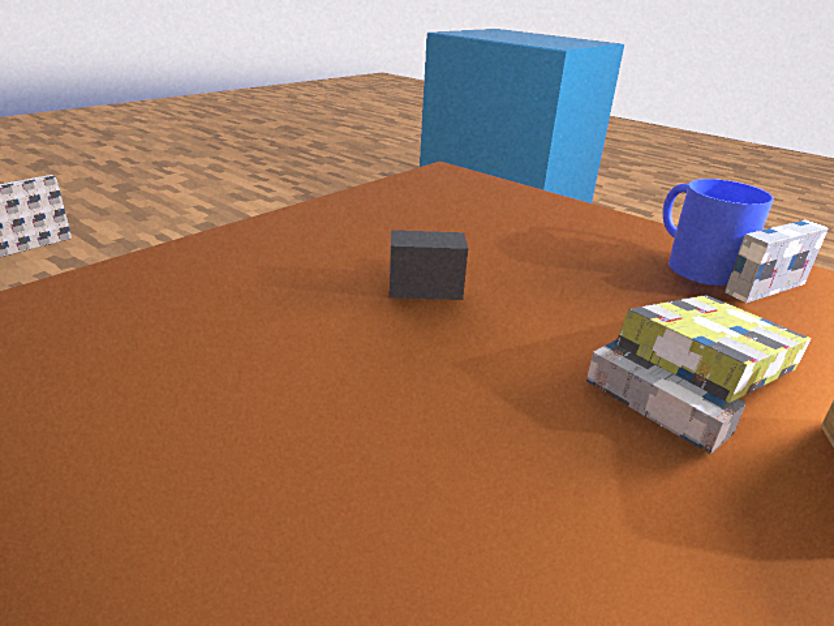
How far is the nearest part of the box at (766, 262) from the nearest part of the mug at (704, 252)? 0.006 meters.
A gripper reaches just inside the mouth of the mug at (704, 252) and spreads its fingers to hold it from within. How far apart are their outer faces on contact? 0.079 meters.
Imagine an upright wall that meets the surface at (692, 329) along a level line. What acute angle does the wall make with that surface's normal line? 12 degrees.
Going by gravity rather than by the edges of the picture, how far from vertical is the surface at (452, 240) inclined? 90 degrees.
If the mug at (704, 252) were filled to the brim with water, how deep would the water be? 0.090 meters.
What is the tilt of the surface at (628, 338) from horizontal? 77 degrees.
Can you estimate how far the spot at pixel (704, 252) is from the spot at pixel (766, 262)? 0.059 meters.
